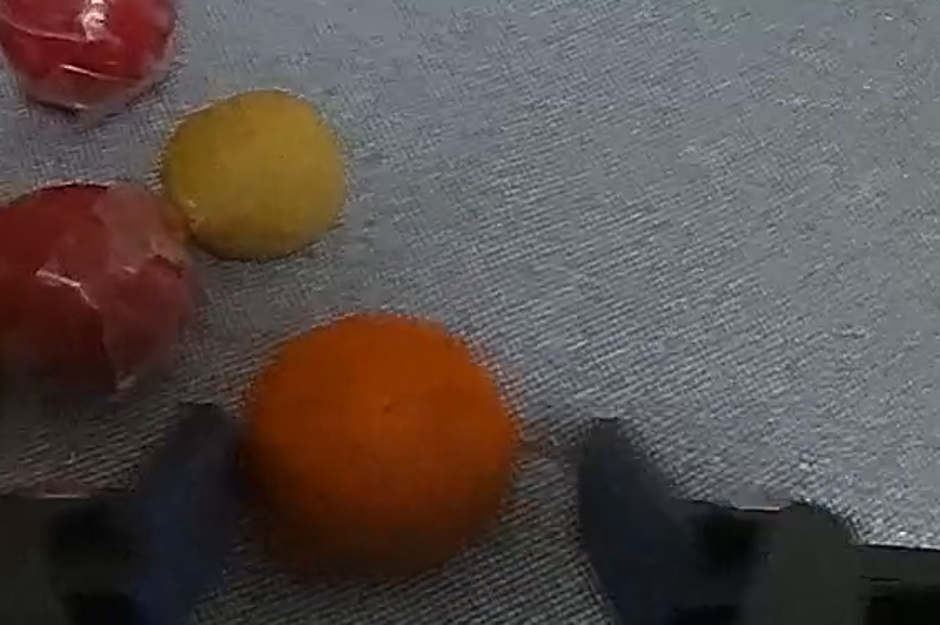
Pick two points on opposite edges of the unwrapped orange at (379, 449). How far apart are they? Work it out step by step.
Real size: about 3.5 cm
Opposite edges: (379, 313), (379, 579)
Apparent size = 579 - 313 = 266 px
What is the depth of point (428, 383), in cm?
15.4
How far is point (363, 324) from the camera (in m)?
0.162
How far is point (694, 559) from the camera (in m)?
0.096
